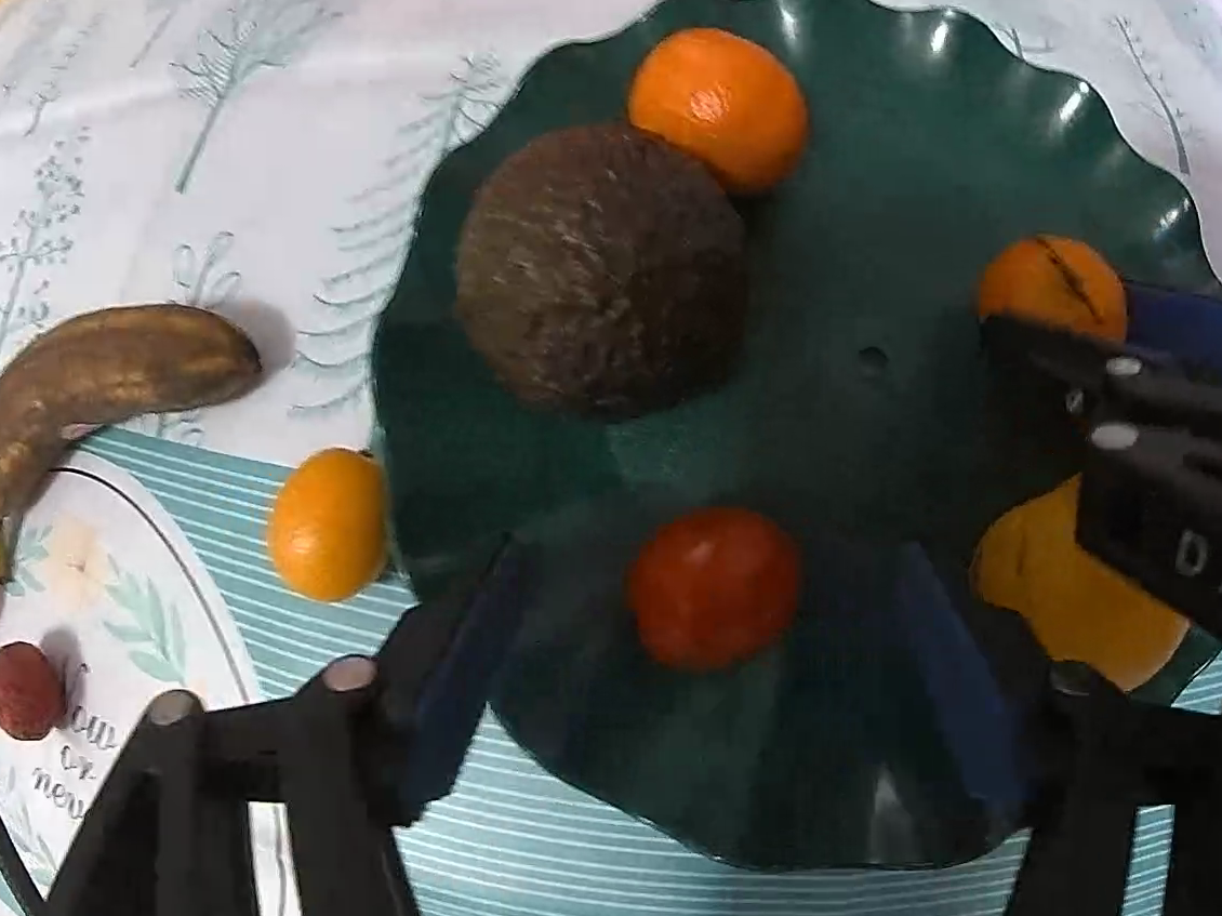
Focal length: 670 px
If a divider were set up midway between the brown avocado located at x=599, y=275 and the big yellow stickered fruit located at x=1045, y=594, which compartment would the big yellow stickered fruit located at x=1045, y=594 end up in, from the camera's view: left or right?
right
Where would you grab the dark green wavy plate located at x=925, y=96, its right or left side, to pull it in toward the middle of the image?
left
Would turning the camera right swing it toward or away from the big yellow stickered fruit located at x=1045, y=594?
toward
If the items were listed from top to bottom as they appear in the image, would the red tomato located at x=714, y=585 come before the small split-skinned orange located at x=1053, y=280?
no
